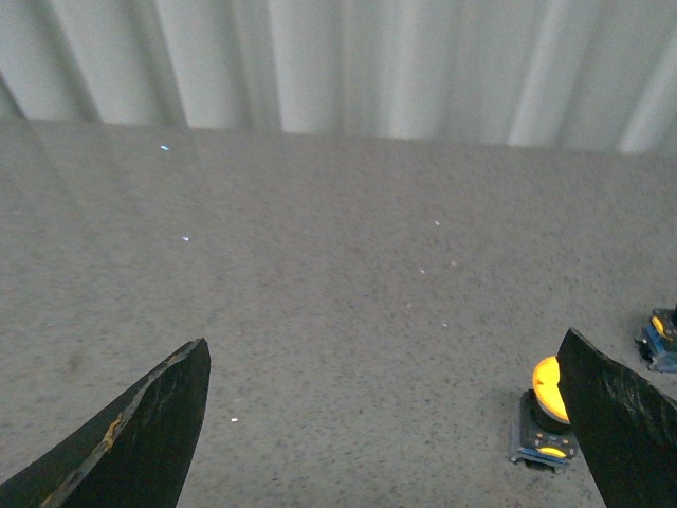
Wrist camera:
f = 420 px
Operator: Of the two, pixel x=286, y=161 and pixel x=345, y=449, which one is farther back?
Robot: Pixel x=286, y=161.
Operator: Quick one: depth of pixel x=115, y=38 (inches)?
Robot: 22.8 inches.
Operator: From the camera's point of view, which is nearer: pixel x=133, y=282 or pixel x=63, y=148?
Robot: Pixel x=133, y=282.
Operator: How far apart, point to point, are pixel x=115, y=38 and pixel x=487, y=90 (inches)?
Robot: 20.0 inches.
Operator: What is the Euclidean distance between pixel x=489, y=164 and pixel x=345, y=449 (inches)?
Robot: 16.4 inches.
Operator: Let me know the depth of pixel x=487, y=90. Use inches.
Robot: 21.3 inches.
